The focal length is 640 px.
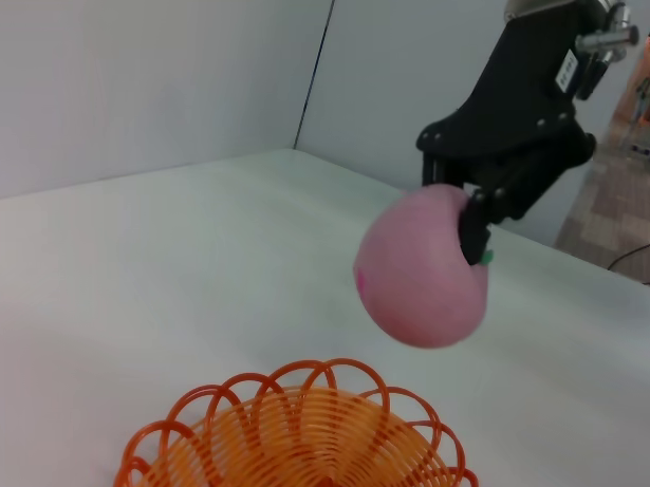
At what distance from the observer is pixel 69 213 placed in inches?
20.40

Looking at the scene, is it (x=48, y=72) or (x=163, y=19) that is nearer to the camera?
(x=48, y=72)

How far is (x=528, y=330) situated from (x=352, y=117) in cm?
44.4

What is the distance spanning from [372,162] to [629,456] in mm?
561

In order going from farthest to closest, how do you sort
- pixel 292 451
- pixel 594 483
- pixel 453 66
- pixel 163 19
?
pixel 453 66 > pixel 163 19 > pixel 594 483 > pixel 292 451

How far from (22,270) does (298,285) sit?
0.651 feet

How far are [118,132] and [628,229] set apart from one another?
312.9 cm

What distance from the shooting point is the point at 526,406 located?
43.6 centimetres

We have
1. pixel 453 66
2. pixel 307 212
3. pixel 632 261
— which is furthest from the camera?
pixel 632 261

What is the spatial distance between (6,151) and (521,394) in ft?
1.384

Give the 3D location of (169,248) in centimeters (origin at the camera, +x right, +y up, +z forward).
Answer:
(-12.3, -0.4, 51.0)

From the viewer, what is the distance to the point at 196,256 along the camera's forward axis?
0.511 meters

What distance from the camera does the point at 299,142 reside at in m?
0.934

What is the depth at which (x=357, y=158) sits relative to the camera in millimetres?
907

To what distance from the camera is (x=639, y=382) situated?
0.519m

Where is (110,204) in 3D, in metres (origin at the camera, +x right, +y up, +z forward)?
(-0.186, 0.034, 0.559)

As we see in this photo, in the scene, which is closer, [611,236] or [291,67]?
[291,67]

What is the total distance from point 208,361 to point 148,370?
3.7cm

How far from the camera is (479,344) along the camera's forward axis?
0.502 m

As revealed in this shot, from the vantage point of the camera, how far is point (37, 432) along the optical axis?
0.294 meters

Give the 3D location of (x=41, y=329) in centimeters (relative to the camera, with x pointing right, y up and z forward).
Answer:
(-16.1, -4.9, 36.7)

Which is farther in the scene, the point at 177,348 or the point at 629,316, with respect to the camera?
the point at 629,316

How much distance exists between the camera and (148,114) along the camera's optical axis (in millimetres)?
624
